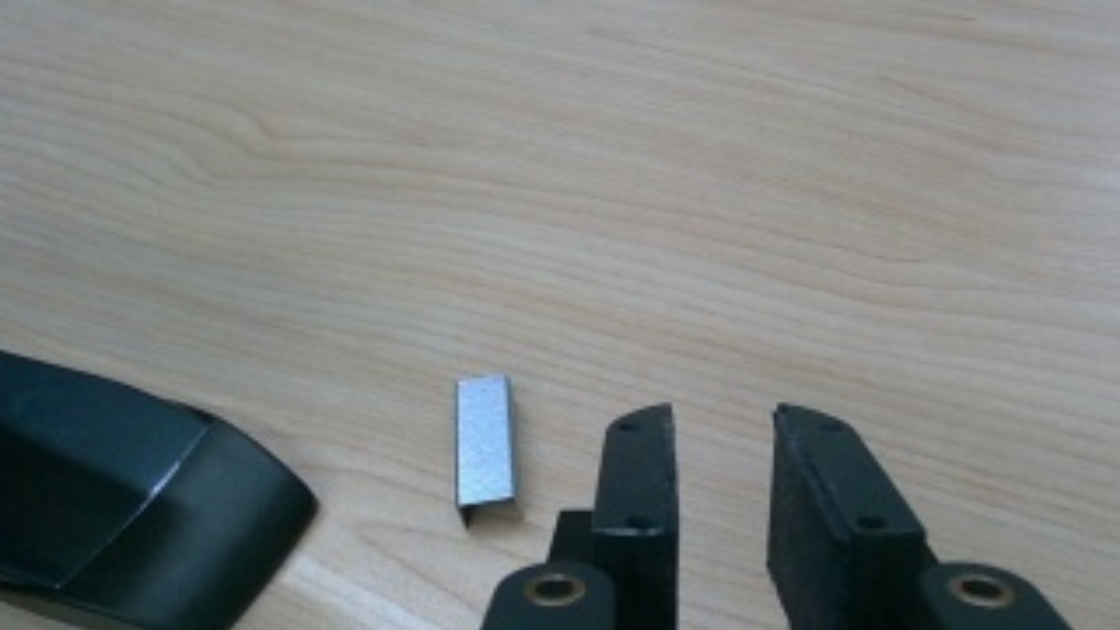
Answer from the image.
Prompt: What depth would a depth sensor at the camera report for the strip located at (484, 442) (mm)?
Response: roughly 168 mm

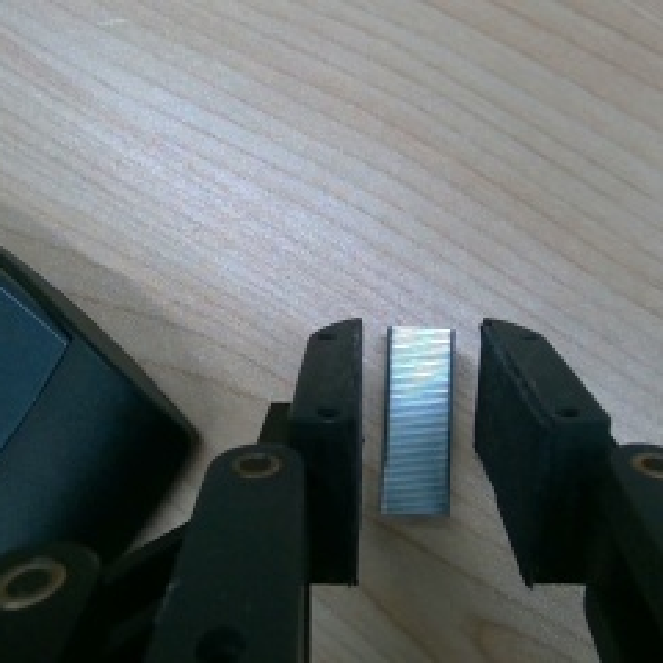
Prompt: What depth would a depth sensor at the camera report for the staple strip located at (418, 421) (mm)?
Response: roughly 112 mm

